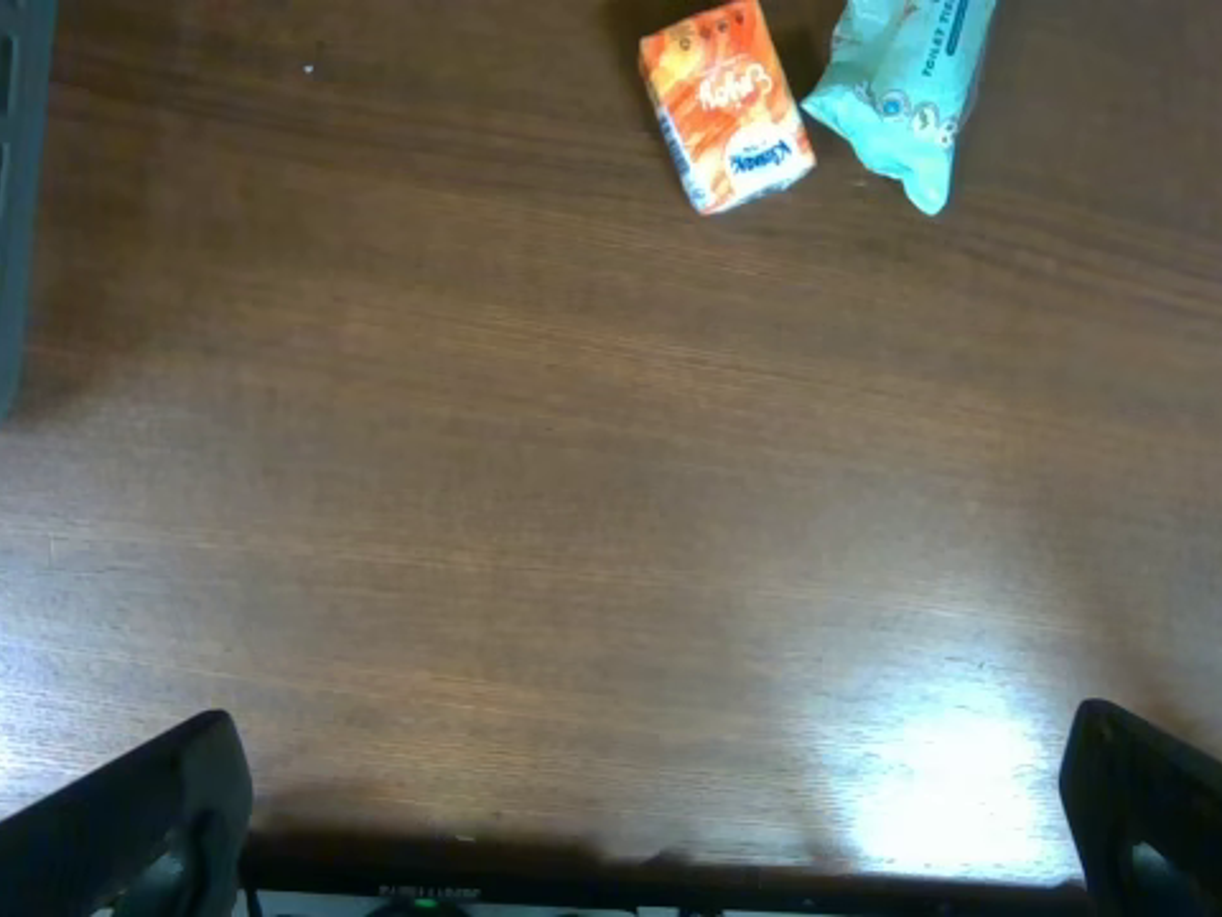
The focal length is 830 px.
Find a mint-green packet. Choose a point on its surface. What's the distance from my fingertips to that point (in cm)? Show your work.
Where the fingertips would meet: at (652, 752), depth ≈ 9.5 cm
Mint-green packet: at (894, 92), depth ≈ 33.8 cm
Forward = object depth − fingertip depth = 33.8 − 9.5 = 24.3 cm
Right of the fingertips ≈ 9.7 cm
Down from the fingertips ≈ -18.4 cm
Straight-line distance = √(forward² + right² + down²) = √(24.3² + 9.7² + (-18.4)²) = 32.0 cm
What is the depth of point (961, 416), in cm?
40.7
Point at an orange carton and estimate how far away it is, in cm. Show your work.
Pixel: (719, 90)
Opposite edges: (661, 130), (786, 84)
Size in pixels = √((786 − 661)² + (130 − 84)²) = 133 px
Actual size ≈ 5.5 cm
Distance from the camera = focal length × actual size / size in pixels = 830 × 5.5 / 133 = 34.3 cm
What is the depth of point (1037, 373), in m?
0.41
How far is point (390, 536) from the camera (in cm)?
37.2
